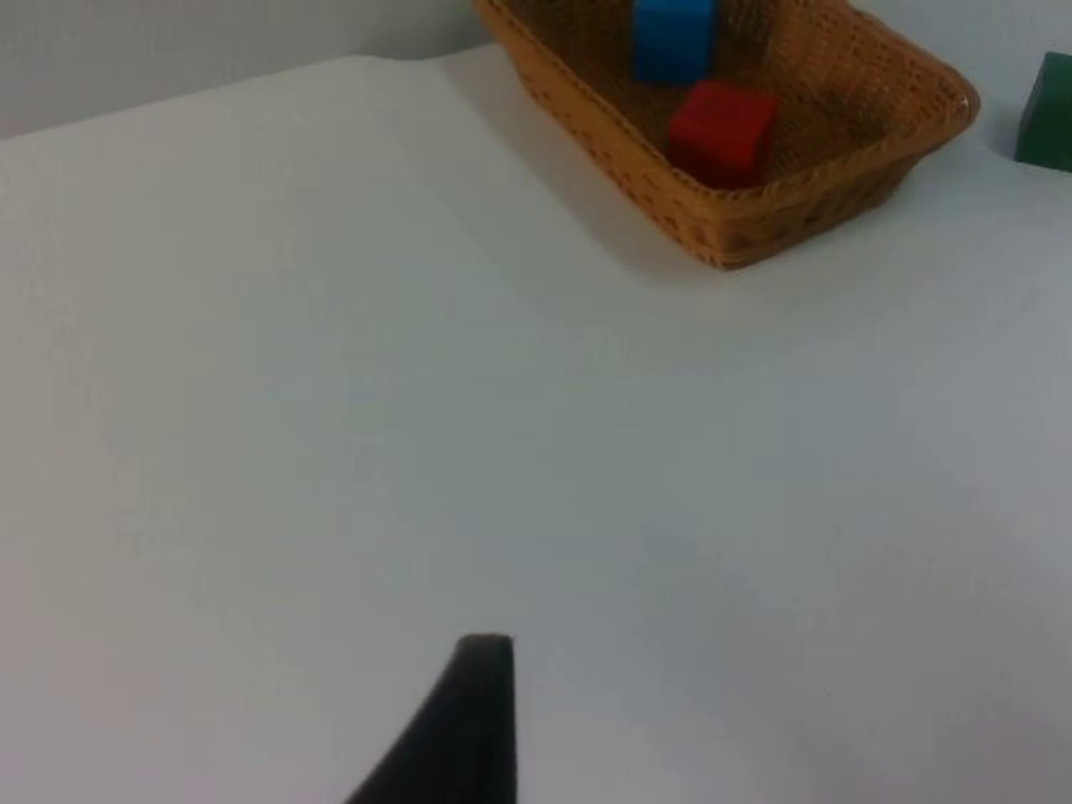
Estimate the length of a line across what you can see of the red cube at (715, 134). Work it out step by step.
Physical size ≈ 5.8 cm
Edges: (670, 125), (770, 145)
Size in pixels = √((770 - 670)² + (145 - 125)²) = 102 px
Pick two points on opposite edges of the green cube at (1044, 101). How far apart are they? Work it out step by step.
Physical size ≈ 6.1 cm
Edges: (1044, 61), (1044, 164)
Size in pixels = 164 - 61 = 103 px
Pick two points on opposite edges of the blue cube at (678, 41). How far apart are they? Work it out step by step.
Physical size ≈ 5.1 cm
Edges: (633, 41), (714, 41)
Size in pixels = 714 - 633 = 81 px
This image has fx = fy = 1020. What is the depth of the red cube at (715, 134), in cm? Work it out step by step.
Depth = focal length · physical size / size in pixels = 1020 · 5.8 / 102 = 58.0 cm
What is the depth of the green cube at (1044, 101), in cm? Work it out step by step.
Depth = focal length · physical size / size in pixels = 1020 · 6.1 / 103 = 60.4 cm
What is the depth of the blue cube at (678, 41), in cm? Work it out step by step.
Depth = focal length · physical size / size in pixels = 1020 · 5.1 / 81 = 64.2 cm
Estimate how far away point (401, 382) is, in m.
0.530
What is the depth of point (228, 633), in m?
0.438
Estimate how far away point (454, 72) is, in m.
0.716
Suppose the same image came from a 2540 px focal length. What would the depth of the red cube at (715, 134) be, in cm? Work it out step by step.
Depth = focal length · physical size / size in pixels = 2540 · 5.8 / 102 = 144.4 cm
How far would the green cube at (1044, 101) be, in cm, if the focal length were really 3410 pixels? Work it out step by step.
Depth = focal length · physical size / size in pixels = 3410 · 6.1 / 103 = 202.0 cm
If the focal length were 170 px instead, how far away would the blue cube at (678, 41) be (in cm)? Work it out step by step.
Depth = focal length · physical size / size in pixels = 170 · 5.1 / 81 = 10.7 cm
